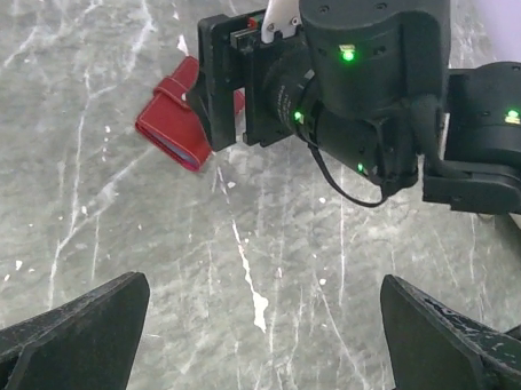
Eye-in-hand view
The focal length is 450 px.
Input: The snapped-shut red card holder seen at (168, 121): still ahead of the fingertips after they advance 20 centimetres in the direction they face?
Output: yes
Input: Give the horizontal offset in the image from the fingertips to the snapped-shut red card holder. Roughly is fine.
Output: Approximately 11 centimetres left.
